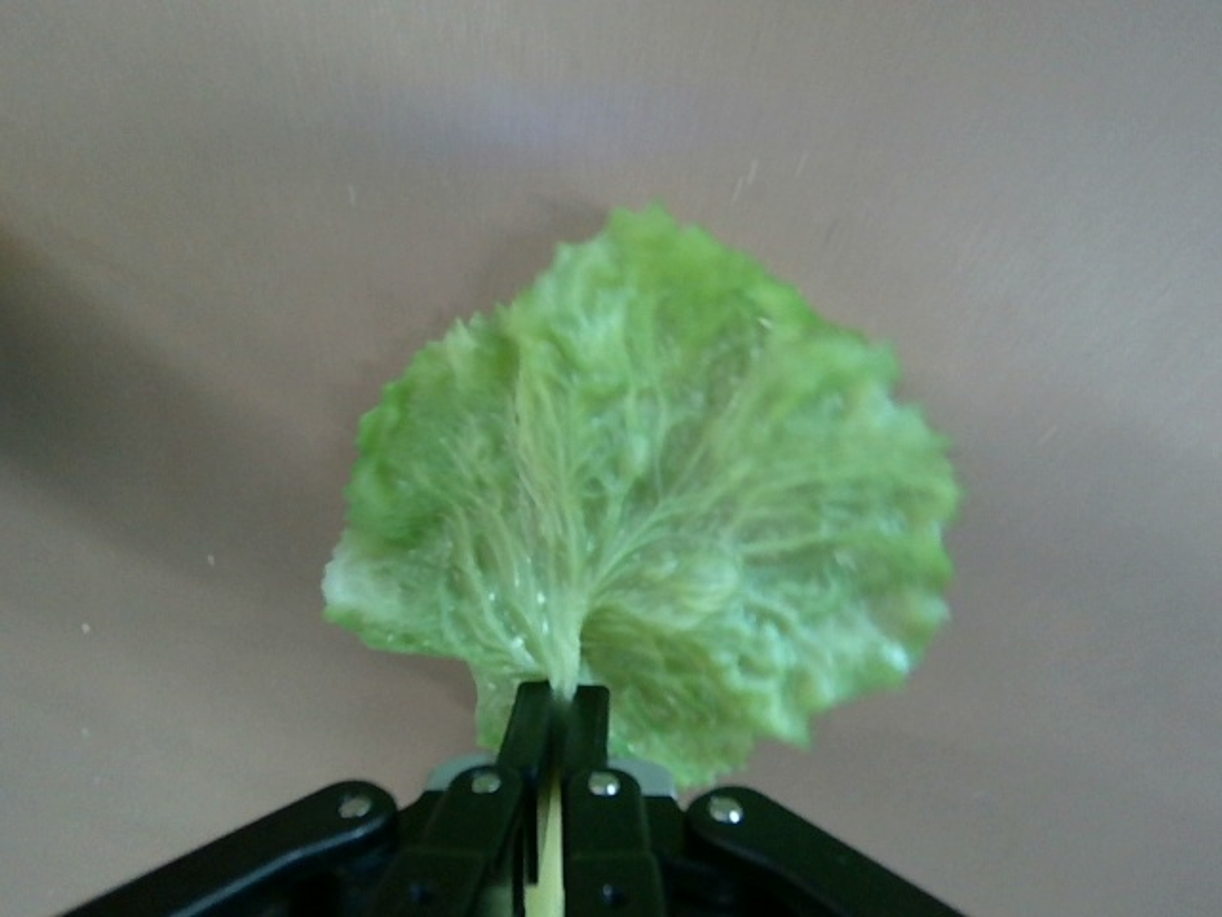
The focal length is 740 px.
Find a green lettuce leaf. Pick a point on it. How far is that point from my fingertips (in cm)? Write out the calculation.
Where the fingertips would meet: at (567, 730), depth ≈ 16.4 cm
Green lettuce leaf: at (652, 482), depth ≈ 14.3 cm
Forward = object depth − fingertip depth = 14.3 − 16.4 = -2.1 cm
Right of the fingertips ≈ 1.8 cm
Down from the fingertips ≈ -5.6 cm
Total distance = √(forward² + right² + down²) = √((-2.1)² + 1.8² + (-5.6)²) = 6.2 cm
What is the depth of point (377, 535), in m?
0.16
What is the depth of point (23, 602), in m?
0.19
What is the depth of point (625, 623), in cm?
14.6
